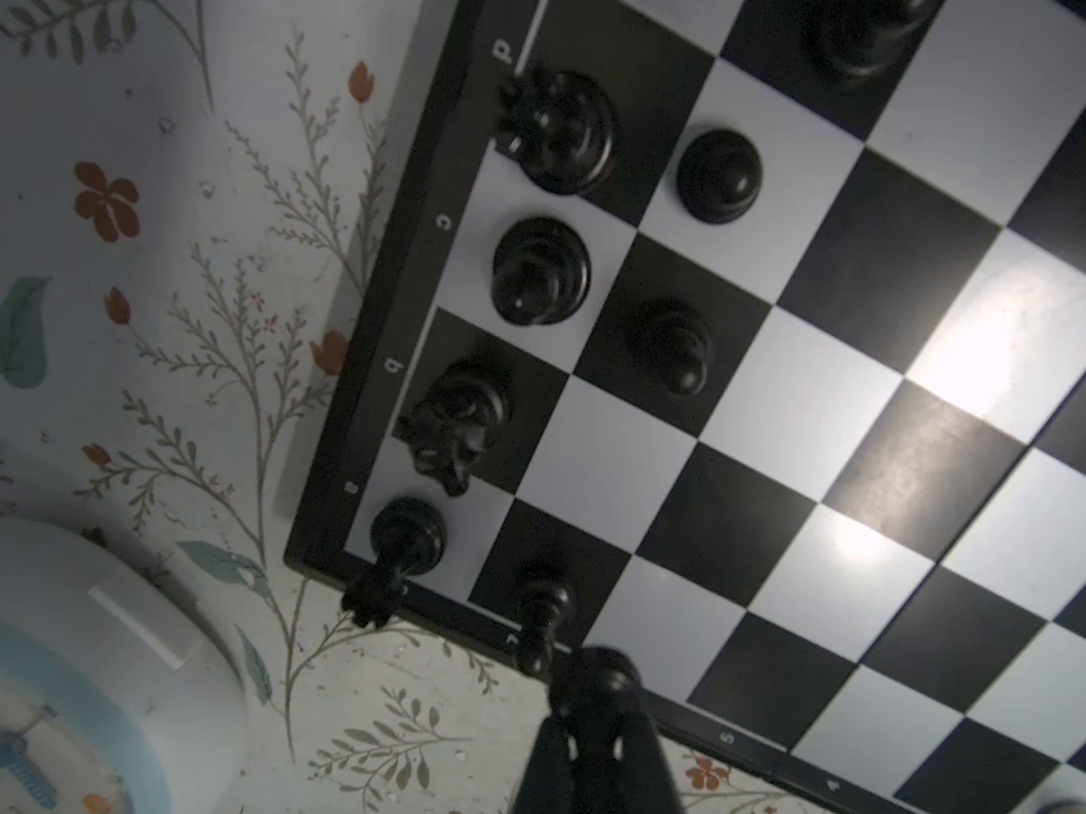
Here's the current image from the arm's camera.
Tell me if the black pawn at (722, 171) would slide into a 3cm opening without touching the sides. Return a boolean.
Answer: true
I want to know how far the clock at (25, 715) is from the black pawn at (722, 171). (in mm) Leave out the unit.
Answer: 214
